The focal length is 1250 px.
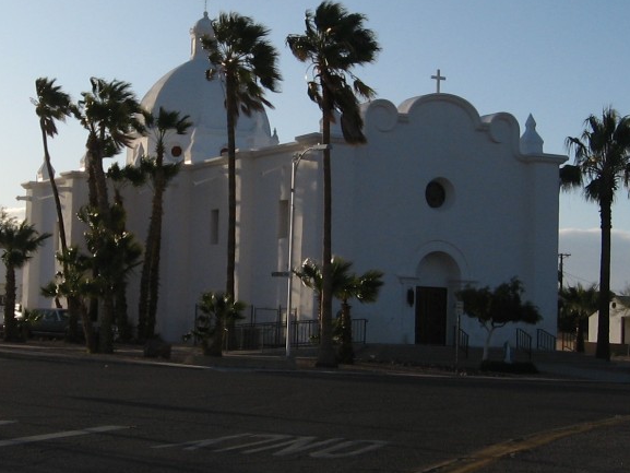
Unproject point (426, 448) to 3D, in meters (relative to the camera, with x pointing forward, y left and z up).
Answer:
(15.12, -1.30, -2.51)

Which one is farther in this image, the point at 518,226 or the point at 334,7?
the point at 518,226

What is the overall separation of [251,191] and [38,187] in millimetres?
17774

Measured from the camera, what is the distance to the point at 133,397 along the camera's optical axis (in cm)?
2102

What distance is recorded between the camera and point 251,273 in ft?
168

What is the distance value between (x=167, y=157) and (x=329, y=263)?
21047mm

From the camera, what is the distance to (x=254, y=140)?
58223 mm

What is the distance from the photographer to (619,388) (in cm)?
3308

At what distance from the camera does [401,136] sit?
4989 centimetres

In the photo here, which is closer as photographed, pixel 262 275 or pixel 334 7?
pixel 334 7

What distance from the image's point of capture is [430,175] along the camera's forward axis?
1980 inches

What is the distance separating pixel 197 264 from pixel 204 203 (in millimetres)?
2726

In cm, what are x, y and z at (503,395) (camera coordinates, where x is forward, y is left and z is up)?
(2639, -384, -327)

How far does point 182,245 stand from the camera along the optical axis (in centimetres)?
5586

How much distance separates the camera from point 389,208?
160ft

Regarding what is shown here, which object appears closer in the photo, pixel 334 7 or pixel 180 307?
pixel 334 7

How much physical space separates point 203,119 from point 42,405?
41854 mm

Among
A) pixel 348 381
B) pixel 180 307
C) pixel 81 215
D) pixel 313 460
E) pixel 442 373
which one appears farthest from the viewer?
pixel 180 307

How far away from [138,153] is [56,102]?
32.9 ft

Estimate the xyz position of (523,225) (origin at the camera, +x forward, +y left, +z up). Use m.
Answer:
(52.51, -8.47, 0.47)

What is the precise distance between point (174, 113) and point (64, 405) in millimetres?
31989

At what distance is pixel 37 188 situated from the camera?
6466 centimetres

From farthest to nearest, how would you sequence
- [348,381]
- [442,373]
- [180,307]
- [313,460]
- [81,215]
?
[180,307]
[81,215]
[442,373]
[348,381]
[313,460]
